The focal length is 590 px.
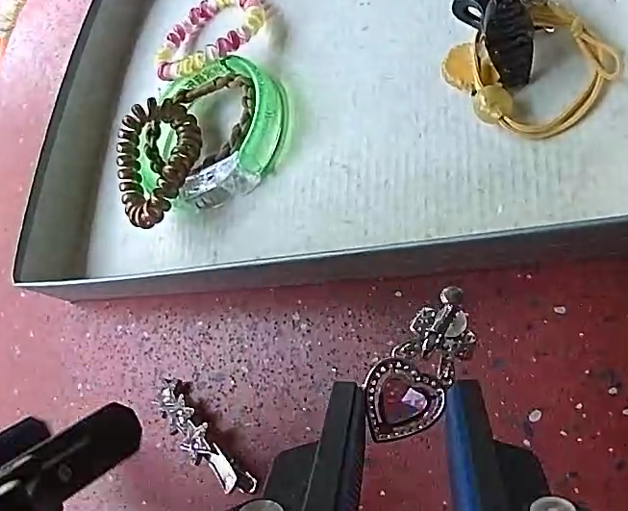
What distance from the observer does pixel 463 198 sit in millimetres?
198

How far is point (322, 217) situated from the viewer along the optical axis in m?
0.227

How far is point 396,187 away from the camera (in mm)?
213

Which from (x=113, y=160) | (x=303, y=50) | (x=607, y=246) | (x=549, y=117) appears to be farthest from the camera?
(x=113, y=160)

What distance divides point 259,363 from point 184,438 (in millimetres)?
49

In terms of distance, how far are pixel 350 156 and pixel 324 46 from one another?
6.1 cm

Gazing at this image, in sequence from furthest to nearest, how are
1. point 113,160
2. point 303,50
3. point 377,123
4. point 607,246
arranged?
point 113,160 → point 303,50 → point 377,123 → point 607,246

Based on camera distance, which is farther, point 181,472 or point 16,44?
point 16,44

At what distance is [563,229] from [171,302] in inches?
6.92

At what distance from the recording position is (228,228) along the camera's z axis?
0.251 metres

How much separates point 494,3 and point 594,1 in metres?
0.051

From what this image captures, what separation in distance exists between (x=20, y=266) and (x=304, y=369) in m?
0.164

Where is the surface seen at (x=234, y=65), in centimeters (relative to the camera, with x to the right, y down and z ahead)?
(-3.8, -8.6, 26.0)

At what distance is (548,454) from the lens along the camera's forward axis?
161 mm

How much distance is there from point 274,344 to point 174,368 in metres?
0.053

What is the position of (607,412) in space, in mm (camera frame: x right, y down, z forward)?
(86, 47, 156)

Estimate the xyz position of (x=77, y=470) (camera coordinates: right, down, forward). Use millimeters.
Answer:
(-80, 69, 175)

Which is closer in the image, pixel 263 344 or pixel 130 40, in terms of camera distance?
pixel 263 344

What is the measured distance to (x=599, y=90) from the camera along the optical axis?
0.182m

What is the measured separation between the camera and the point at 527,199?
18.6 cm

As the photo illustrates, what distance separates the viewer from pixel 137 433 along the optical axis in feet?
0.667

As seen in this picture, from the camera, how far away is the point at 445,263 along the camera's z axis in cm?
18.3

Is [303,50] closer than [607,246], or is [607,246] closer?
[607,246]
